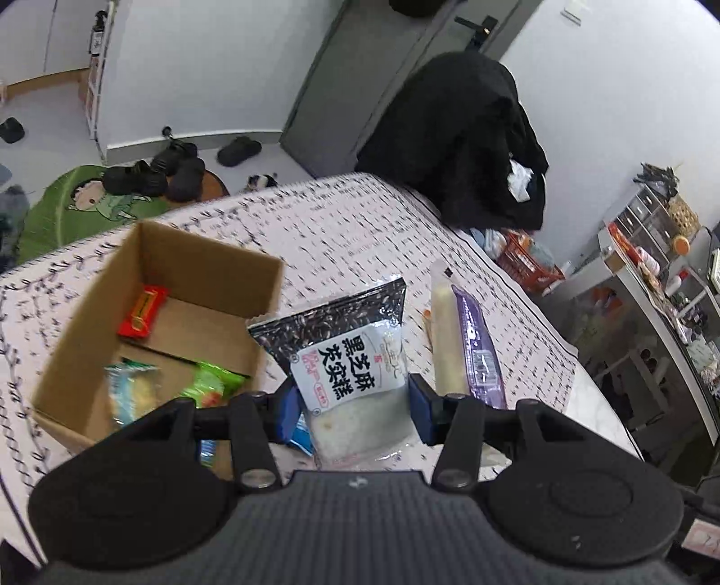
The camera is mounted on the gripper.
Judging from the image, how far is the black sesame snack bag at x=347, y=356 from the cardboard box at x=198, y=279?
234 mm

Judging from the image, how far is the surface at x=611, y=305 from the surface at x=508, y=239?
439 mm

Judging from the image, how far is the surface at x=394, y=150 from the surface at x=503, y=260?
351 mm

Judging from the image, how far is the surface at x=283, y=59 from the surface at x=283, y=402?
1573 mm

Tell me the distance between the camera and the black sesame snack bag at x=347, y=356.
132 mm

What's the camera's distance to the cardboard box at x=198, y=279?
305 mm

